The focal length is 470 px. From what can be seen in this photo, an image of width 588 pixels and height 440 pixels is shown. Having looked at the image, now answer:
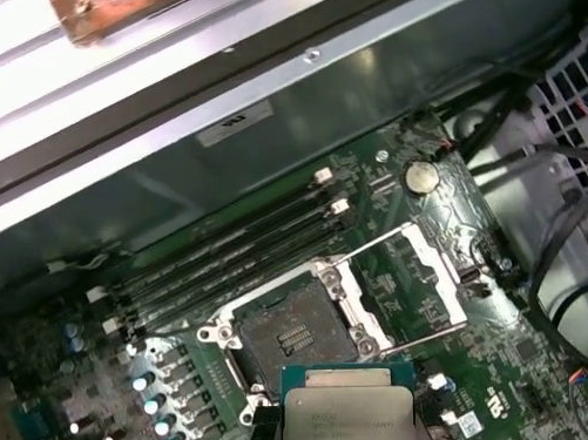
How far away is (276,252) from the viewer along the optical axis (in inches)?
11.12

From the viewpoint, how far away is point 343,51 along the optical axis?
0.463ft

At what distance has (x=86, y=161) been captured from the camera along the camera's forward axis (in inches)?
5.49

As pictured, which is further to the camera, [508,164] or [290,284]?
[508,164]

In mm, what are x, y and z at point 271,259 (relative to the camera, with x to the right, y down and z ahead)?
(-13, 24, 281)

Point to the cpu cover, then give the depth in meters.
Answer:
[349, 300], 0.269 meters

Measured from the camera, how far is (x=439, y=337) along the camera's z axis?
0.900 feet

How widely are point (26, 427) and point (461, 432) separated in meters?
0.253

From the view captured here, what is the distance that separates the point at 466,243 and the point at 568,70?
112 mm

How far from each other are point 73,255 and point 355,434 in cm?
17.5

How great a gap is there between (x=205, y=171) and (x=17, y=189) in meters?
0.085

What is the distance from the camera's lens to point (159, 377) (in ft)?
0.910

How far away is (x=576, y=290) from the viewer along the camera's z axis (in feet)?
0.924

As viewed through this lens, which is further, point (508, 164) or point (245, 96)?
point (508, 164)

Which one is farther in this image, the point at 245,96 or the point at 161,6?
the point at 161,6

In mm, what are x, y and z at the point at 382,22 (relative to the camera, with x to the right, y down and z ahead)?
(27, -59, 141)

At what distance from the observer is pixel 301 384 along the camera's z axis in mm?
153

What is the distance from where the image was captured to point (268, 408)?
14.8 centimetres
